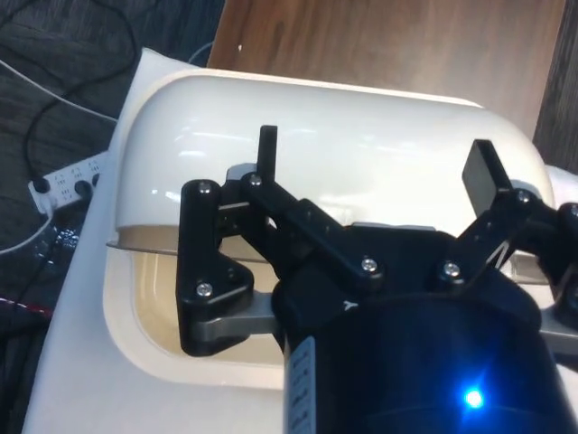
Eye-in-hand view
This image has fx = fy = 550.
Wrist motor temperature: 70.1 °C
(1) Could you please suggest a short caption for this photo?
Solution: Black gripper above a white container
(2) Let me check the distance from the power strip near 68,181 to the point at 11,318. Use inches. Number only.
Solution: 14.3
(3) How far does the camera sit from the power strip near 68,181 (inches)? Number only.
Solution: 53.4
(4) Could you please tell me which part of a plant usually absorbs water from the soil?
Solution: The roots usually absorb water from the soil.
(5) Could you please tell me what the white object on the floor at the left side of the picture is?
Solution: It is a power strip with cords plugged into it.
(6) Next: depth of the point at 46,102 minus depth of the point at 206,408. Use inches. Number only.
Solution: 32.1
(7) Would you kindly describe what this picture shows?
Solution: A black robotic gripper with a glowing blue light is held over a white container with a curved lid, with a brown wood-grain surface behind it and cables on the dark floor to the left.
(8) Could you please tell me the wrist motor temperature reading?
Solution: 70.1 °C
